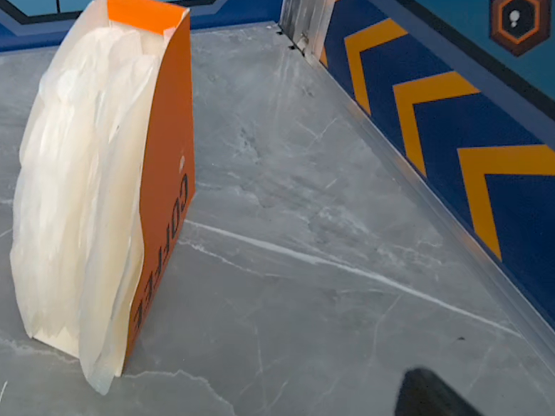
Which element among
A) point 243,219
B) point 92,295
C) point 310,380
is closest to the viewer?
point 92,295

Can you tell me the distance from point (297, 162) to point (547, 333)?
0.190m

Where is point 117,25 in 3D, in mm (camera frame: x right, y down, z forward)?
(-82, -87, 226)

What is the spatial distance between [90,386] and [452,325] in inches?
7.92

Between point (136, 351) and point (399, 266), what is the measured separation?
168 mm

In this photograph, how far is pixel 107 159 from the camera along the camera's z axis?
0.203 m

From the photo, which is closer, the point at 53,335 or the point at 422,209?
the point at 53,335

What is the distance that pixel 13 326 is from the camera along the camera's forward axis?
247mm

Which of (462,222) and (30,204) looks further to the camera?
(462,222)

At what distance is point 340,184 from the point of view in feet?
1.203

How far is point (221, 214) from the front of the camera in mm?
327

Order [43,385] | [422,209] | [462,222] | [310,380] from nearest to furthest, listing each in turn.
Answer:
[43,385] < [310,380] < [422,209] < [462,222]

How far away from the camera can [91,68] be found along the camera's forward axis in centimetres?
21.4

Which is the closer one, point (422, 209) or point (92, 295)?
point (92, 295)

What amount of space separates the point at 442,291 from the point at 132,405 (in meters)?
0.191

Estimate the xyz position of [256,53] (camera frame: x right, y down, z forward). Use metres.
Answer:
(-0.022, -0.143, 0.464)

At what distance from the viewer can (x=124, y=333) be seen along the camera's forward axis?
0.738 ft

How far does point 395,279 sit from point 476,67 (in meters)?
0.170

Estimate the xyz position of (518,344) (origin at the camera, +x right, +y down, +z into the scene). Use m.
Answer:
(0.123, 0.065, 0.316)

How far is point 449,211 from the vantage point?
44.8cm

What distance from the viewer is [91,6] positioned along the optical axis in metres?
0.230

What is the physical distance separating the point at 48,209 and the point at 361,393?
178 mm

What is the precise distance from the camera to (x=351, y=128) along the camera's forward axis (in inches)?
16.22
